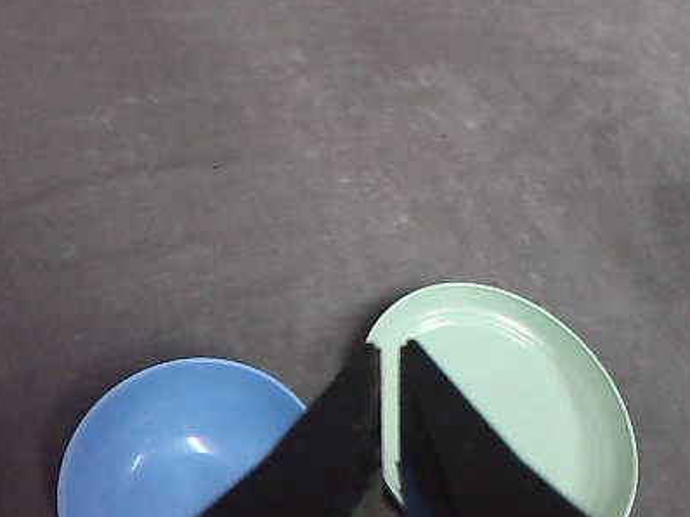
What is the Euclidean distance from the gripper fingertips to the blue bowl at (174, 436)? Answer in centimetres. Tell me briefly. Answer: 37.2 cm, roughly.
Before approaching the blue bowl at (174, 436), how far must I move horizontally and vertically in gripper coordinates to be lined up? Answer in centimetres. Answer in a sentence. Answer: The gripper should go 12.6 cm left and 22.7 cm down.
